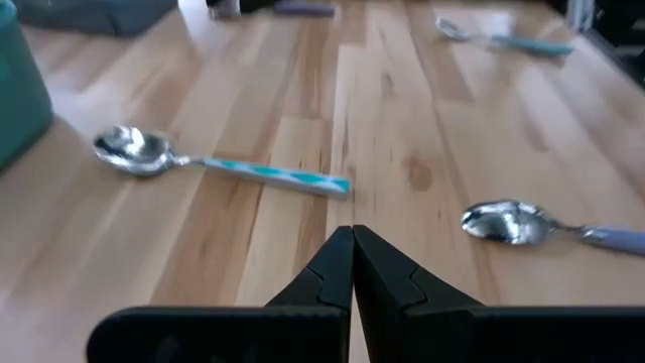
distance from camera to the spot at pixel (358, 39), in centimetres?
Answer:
38.3 centimetres
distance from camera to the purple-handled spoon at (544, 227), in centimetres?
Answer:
20.2 centimetres
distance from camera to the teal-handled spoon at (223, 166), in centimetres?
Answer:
22.2 centimetres
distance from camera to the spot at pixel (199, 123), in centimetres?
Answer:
26.6 centimetres
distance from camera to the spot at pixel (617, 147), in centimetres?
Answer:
26.9 centimetres
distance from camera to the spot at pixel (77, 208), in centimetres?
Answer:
20.4 centimetres
